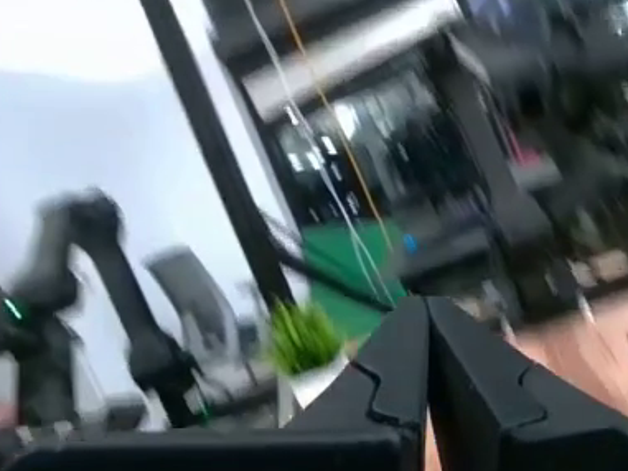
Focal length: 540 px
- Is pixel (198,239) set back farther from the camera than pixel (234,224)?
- Yes.
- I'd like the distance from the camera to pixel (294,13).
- 3.75 meters.
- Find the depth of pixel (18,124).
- 3.10 meters.
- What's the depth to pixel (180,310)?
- 3.52 meters.
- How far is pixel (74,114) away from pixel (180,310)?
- 1.32 meters.
